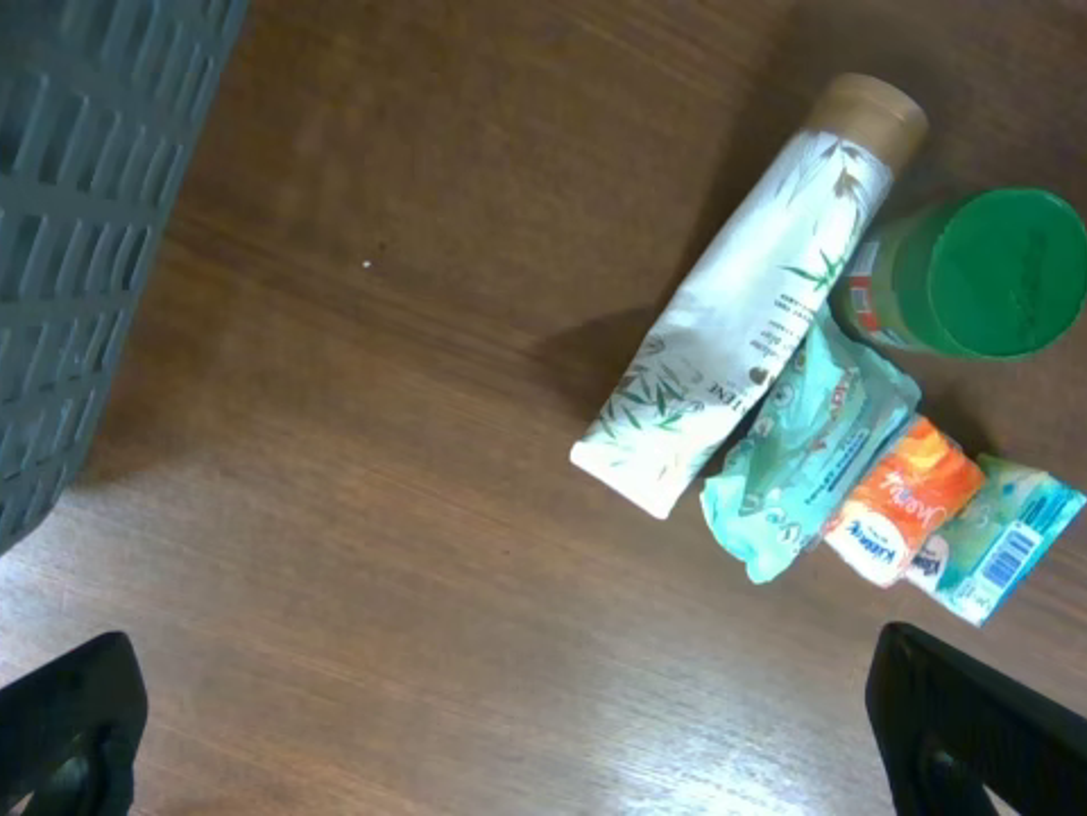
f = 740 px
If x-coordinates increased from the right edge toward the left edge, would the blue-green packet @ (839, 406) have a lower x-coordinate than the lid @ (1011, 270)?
No.
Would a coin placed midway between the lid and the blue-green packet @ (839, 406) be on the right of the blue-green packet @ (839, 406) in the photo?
Yes.
